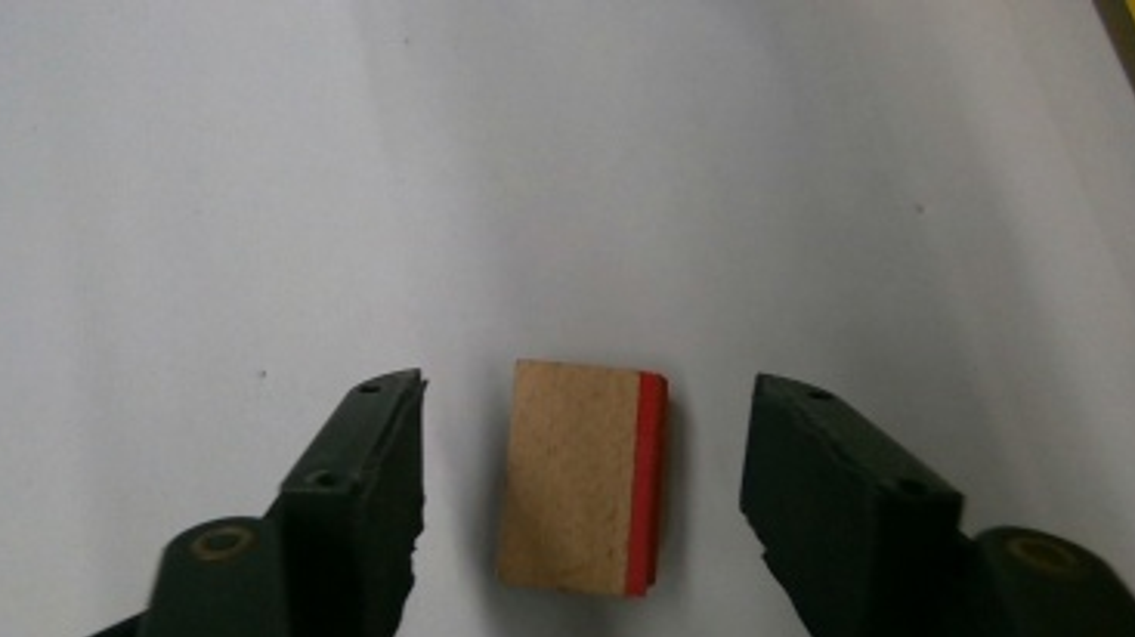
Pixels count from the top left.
(1) how big is the small wooden block lengthwise
I need it in millimetres.
Solution: 34
(2) What's the minimum gripper opening that fits around the small wooden block in millimetres?
Solution: 24
(3) Guess how far the small wooden block is from the lens. I need it in millimetres.
Solution: 107
